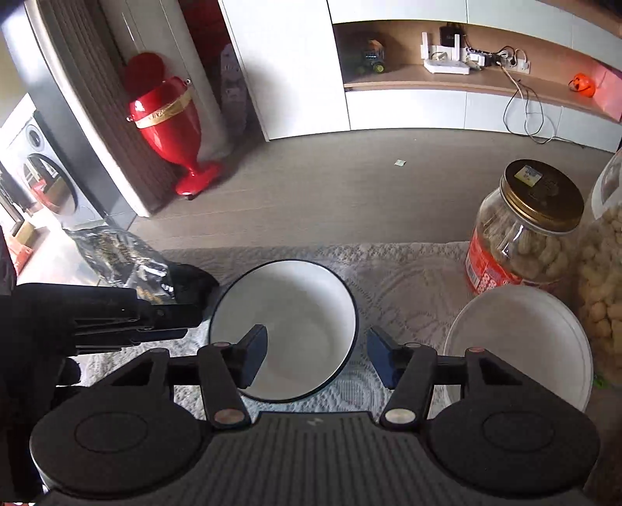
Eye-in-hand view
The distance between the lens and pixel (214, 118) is 1.306 metres.
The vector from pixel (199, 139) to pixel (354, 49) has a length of 0.853 metres.
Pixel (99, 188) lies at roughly 1.237 metres from the camera.
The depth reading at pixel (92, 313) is 0.126 metres.
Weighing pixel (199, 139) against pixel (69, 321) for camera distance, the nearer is pixel (69, 321).
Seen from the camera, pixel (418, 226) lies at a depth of 0.920 metres.
